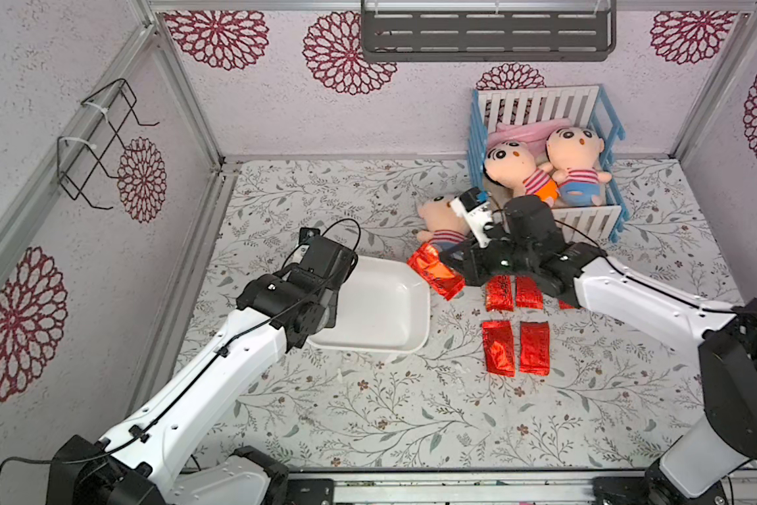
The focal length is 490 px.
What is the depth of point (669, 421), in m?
0.842
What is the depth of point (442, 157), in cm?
125.3
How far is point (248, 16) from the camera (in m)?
0.994
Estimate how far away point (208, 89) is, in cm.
112.1
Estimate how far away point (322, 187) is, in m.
1.182
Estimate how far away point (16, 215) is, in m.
0.652
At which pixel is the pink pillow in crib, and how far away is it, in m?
(533, 134), 1.136 m
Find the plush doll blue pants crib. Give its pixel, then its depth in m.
(577, 151), 1.027 m
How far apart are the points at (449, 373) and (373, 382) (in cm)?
13.9
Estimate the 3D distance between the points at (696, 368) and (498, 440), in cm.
39.7
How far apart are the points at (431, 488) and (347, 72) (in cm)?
83.4
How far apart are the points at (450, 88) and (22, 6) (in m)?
0.770
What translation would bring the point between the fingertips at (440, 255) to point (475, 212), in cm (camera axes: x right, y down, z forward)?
5.4, -7.5, -7.7
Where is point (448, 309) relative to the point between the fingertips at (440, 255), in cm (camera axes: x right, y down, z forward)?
2.1, 12.2, 12.5
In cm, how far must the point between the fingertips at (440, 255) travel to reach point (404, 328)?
18.8
